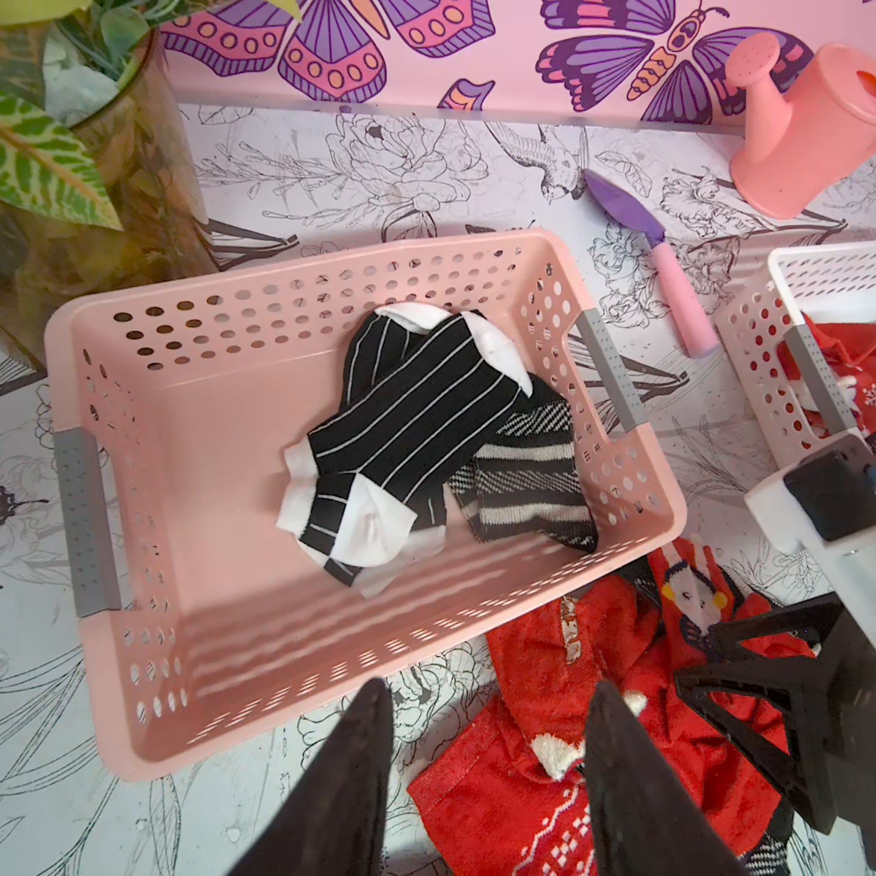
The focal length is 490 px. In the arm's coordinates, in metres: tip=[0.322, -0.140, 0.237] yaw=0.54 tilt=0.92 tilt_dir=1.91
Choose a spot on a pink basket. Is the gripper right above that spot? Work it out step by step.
Pink basket: pixel (192, 369)
Where the gripper would land: (395, 680)
Error right in the picture: about -0.144 m
Error up in the picture: about 0.169 m
Picture right, in the arm's axes = (cos(yaw), sin(yaw)) = (cos(0.54), sin(0.54)) = (0.858, 0.514)
Picture up, in the arm's axes = (-sin(yaw), cos(yaw)) = (-0.514, 0.858)
Move = error right * picture right + error up * picture up = -0.144 * (0.858, 0.514) + 0.169 * (-0.514, 0.858) = (-0.210, 0.071) m
New position = tip + move = (0.322, -0.140) + (-0.210, 0.071) = (0.112, -0.069) m
Distance to move = sqrt((-0.210)^2 + 0.071^2) = 0.222 m
Lined up (within 0.02 m)? 0.222 >= 0.02, so no
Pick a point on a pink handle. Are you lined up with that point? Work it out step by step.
Pink handle: pixel (693, 323)
Where the gripper would land: (395, 680)
Error right in the picture: about 0.233 m
Error up in the picture: about 0.262 m
Picture right, in the arm's axes = (cos(yaw), sin(yaw)) = (cos(0.54), sin(0.54)) = (0.858, 0.514)
Picture up, in the arm's axes = (-sin(yaw), cos(yaw)) = (-0.514, 0.858)
Move = error right * picture right + error up * picture up = 0.233 * (0.858, 0.514) + 0.262 * (-0.514, 0.858) = (0.065, 0.345) m
New position = tip + move = (0.322, -0.140) + (0.065, 0.345) = (0.387, 0.205) m
Distance to move = sqrt(0.065^2 + 0.345^2) = 0.351 m
Lined up (within 0.02 m)? 0.351 >= 0.02, so no
